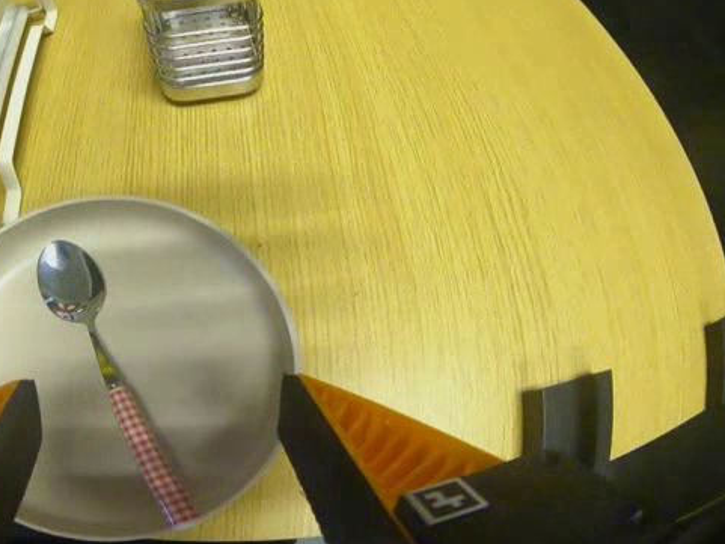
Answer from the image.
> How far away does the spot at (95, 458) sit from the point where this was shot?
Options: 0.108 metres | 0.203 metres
0.203 metres
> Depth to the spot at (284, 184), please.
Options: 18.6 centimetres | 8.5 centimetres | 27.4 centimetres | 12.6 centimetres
27.4 centimetres
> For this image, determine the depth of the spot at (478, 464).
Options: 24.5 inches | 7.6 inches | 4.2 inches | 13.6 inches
4.2 inches
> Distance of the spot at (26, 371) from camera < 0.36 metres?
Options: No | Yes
Yes
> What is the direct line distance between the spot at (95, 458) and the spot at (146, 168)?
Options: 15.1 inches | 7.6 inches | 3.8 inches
7.6 inches
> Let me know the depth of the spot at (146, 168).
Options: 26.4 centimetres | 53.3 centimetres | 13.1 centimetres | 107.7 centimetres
26.4 centimetres
